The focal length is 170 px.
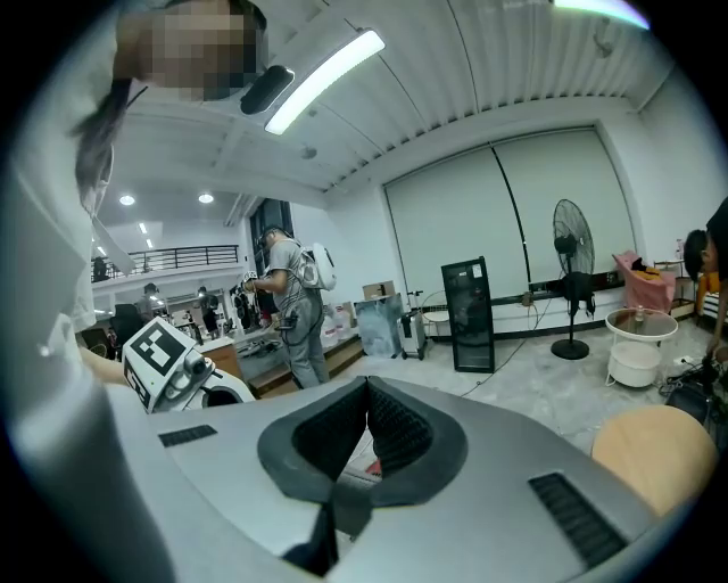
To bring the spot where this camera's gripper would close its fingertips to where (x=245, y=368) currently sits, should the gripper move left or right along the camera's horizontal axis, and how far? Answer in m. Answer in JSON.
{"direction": "left", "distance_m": 1.671}

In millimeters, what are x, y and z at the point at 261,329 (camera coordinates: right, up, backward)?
(-3387, -1147, -4854)

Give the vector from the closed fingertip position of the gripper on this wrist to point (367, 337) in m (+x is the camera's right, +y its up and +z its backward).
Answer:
(0.006, -0.580, -2.297)

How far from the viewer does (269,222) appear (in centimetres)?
525.4

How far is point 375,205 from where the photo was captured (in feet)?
8.634

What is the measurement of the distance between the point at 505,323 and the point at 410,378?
1420 mm

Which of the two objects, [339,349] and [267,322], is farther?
[267,322]

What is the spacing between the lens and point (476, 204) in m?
2.002

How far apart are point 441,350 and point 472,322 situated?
850 millimetres

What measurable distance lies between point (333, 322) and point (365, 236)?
1.546m

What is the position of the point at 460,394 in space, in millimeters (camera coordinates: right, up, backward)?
(769, -845, -1211)

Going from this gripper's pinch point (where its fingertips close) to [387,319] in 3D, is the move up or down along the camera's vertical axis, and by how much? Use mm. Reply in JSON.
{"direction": "down", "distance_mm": 283}

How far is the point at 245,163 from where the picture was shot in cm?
165.8

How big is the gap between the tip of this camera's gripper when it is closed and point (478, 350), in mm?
1742

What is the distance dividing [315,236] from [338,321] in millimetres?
1922

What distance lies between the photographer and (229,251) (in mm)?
5919

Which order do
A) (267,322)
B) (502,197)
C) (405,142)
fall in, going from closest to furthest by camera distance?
(502,197)
(405,142)
(267,322)

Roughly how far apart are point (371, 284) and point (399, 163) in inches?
78.23

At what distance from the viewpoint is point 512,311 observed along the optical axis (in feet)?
5.829

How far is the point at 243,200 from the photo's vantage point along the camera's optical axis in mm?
5138

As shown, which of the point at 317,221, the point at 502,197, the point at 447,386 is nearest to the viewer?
the point at 447,386

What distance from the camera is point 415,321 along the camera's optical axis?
1.991 meters

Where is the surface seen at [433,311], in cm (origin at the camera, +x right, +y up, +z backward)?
(102.5, -28.1, -256.0)

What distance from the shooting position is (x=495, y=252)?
198.6 cm

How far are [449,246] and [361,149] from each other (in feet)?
6.457

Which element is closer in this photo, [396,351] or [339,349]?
[396,351]

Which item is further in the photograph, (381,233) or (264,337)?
(264,337)
